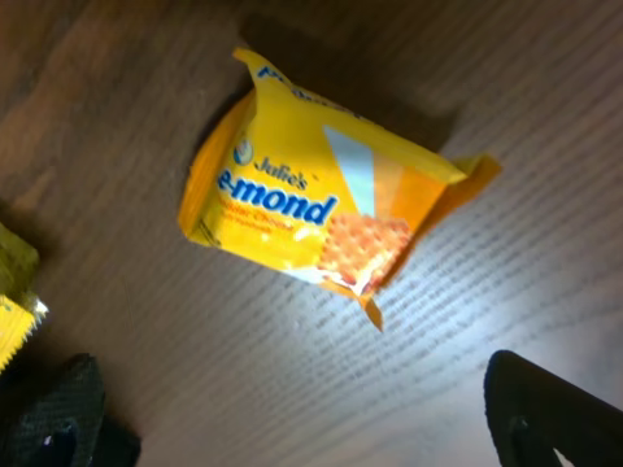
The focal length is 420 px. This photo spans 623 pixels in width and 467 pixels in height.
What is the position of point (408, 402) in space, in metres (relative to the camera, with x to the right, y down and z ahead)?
(0.039, 0.069, 0.174)

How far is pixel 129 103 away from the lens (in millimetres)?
130

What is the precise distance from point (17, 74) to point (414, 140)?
12.7cm

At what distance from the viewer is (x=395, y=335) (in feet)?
0.526

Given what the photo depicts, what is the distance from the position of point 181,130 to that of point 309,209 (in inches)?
2.06

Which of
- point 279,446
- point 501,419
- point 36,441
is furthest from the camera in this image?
point 279,446

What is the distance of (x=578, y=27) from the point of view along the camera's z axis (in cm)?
11.6

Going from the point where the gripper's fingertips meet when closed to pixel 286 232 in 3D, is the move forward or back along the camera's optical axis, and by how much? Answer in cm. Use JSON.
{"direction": "forward", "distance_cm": 2.2}

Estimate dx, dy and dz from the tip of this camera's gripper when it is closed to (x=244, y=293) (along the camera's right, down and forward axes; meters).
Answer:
(-0.019, -0.012, 0.062)

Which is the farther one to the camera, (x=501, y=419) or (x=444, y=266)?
(x=444, y=266)

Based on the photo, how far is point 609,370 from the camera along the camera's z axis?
161 millimetres

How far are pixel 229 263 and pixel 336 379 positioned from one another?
0.065 metres

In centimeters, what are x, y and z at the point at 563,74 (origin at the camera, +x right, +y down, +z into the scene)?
(7.0, -4.4, 12.0)

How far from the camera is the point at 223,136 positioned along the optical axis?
0.121m

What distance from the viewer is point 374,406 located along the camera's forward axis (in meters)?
0.176

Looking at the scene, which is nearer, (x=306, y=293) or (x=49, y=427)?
(x=49, y=427)

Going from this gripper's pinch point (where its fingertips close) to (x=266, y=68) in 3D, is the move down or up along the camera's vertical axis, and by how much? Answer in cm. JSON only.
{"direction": "up", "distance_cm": 7.7}

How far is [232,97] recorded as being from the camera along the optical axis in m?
0.127

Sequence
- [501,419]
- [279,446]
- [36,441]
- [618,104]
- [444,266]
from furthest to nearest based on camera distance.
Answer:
[279,446]
[444,266]
[618,104]
[501,419]
[36,441]

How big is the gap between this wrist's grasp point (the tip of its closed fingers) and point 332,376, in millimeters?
81

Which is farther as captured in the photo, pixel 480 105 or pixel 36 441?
pixel 480 105

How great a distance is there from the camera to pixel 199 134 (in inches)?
5.22

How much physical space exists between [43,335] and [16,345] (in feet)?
0.103

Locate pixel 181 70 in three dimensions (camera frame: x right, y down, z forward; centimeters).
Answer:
(-4.0, -4.9, 12.5)

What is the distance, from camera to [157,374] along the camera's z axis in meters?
0.176

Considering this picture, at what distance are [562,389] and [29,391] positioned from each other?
9.3cm

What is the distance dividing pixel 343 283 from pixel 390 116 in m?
0.052
